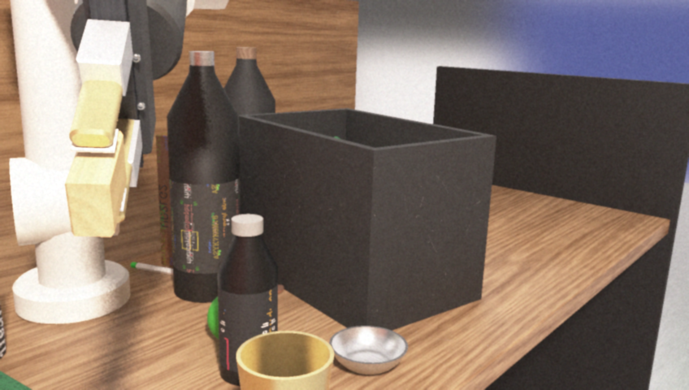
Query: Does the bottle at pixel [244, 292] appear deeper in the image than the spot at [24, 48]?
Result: No.
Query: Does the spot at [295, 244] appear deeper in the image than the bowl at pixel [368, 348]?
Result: Yes.
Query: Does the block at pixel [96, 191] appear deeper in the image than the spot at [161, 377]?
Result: No.
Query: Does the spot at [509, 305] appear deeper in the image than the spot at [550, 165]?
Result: No.
